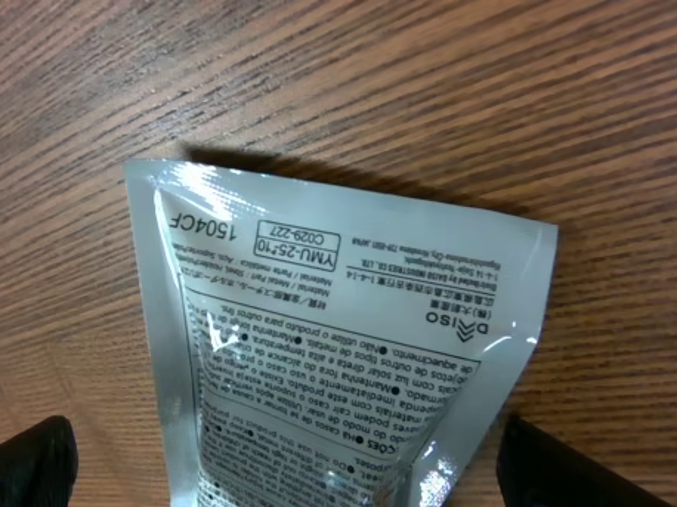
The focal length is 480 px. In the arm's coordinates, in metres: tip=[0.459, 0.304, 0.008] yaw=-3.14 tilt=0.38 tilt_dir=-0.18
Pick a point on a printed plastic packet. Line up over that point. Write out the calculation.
Printed plastic packet: pixel (343, 302)
Spot straight below the gripper: (287, 440)
Gap right in the image: about 0.009 m
Gap up in the image: about 0.030 m
Image right, in the arm's axes = (cos(yaw), sin(yaw)) = (cos(-3.14), sin(-3.14)) = (-1.000, -0.002)
Image up, in the arm's axes = (-sin(yaw), cos(yaw)) = (0.002, -1.000)
Move = gap right * image right + gap up * image up = 0.009 * (-1.000, -0.002) + 0.030 * (0.002, -1.000) = (-0.009, -0.030) m
New position = tip + move = (0.459, 0.304) + (-0.009, -0.030) = (0.450, 0.274) m
Length of the move = sqrt((-0.009)^2 + (-0.030)^2) = 0.031 m
Lined up to begin with (within 0.02 m)? 0.031 >= 0.02, so no
